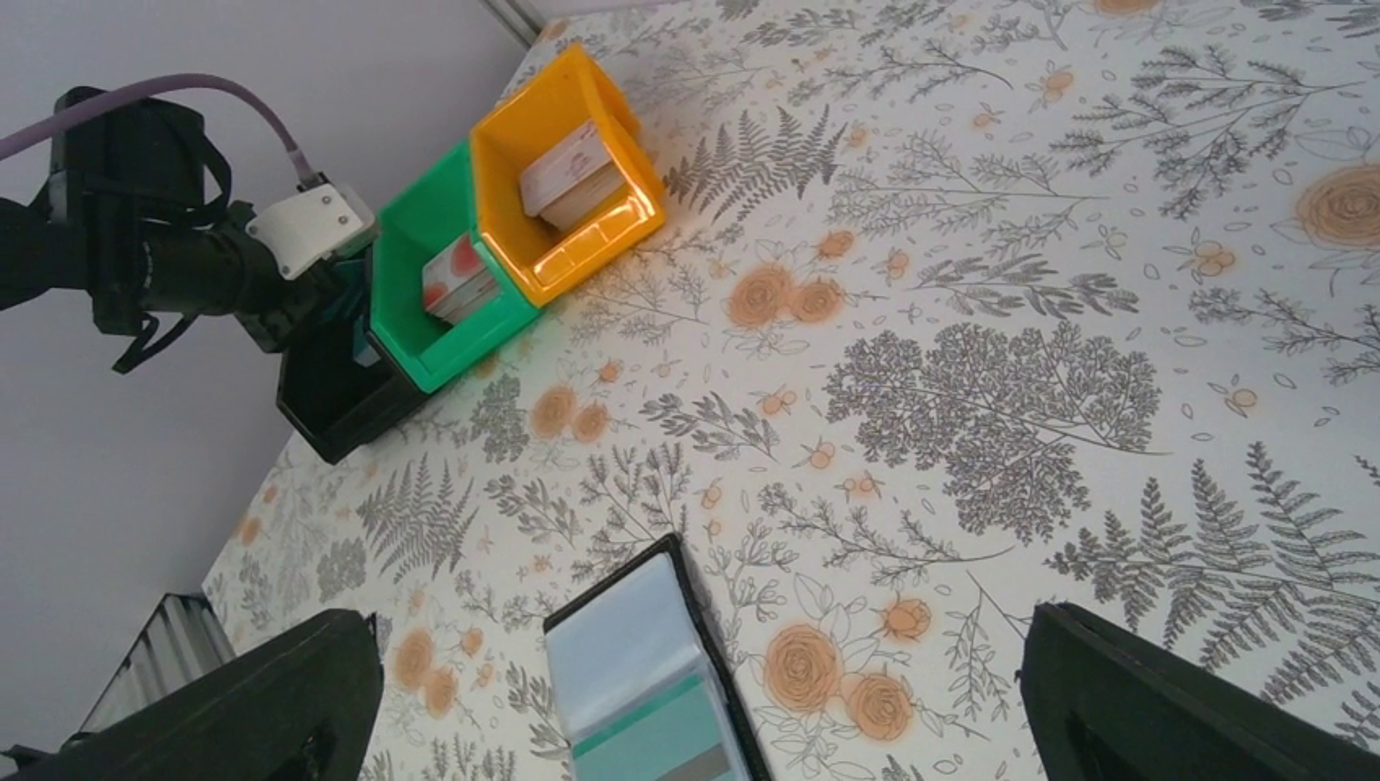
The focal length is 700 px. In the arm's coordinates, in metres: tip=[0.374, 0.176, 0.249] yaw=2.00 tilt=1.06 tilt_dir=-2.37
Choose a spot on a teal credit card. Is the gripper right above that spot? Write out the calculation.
Teal credit card: pixel (658, 744)
Where the gripper would land: (1027, 748)
Error right in the picture ~ -0.166 m
Error up in the picture ~ 0.005 m
Picture right, in the arm's axes = (cos(yaw), sin(yaw)) = (cos(2.00), sin(2.00)) = (-0.416, 0.909)
Picture up, in the arm's axes = (-sin(yaw), cos(yaw)) = (-0.909, -0.416)
Move = error right * picture right + error up * picture up = -0.166 * (-0.416, 0.909) + 0.005 * (-0.909, -0.416) = (0.065, -0.153) m
New position = tip + move = (0.374, 0.176) + (0.065, -0.153) = (0.439, 0.023) m
Length of the move = sqrt(0.065**2 + (-0.153)**2) = 0.166 m
Lined up (within 0.02 m)? 0.166 >= 0.02, so no
